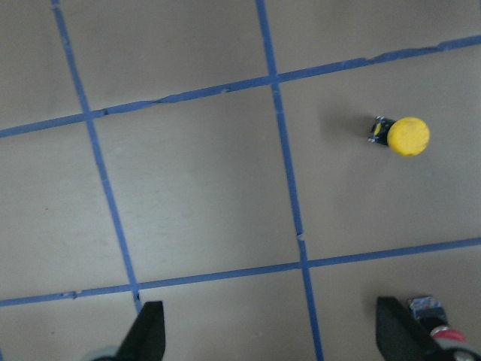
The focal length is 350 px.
Please say if the yellow cap is on the left or right of the tool.
Right
How far off is the yellow cap from whoever took this picture?
0.335 metres
State the up/down offset of the yellow cap from the gripper's pointing line in the gripper frame.
Up by 0.083 metres
